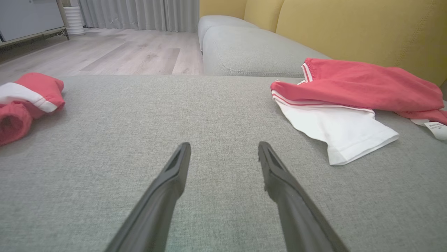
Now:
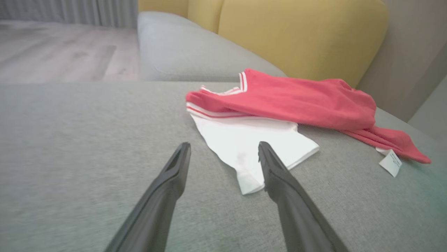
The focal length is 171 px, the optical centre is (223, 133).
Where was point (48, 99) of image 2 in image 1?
[162, 85]
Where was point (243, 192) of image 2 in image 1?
[330, 163]
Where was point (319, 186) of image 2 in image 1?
[401, 170]
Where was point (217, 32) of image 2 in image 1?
[275, 31]
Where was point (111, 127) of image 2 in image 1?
[214, 106]
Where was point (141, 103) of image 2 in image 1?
[230, 91]
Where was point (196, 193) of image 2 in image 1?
[290, 158]
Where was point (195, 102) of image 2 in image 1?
[278, 91]
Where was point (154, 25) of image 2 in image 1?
[217, 28]
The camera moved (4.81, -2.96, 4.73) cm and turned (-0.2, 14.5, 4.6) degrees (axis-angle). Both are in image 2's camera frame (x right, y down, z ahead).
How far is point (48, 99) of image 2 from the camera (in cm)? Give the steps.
Match in image 1: (162, 85)
Lens distortion: too large to triangulate
Depth: about 22.0 cm
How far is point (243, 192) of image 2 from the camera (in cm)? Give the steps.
Match in image 1: (330, 163)
Lens distortion: small
Without the rotation = (330, 163) rotated by (0.2, -14.5, -4.6) degrees = (279, 153)
Shift in y = 153 - 192 = -39 px
Pixels from centre = 153 - 133 = 20 px
Depth = (focal length * move down - pixels from centre * move ahead) / shift = (171 * (-2.96) - 20 * 4.73) / (-39) = (-506.16 - 94.6) / (-39) = -600.76 / (-39) = 15.4 cm
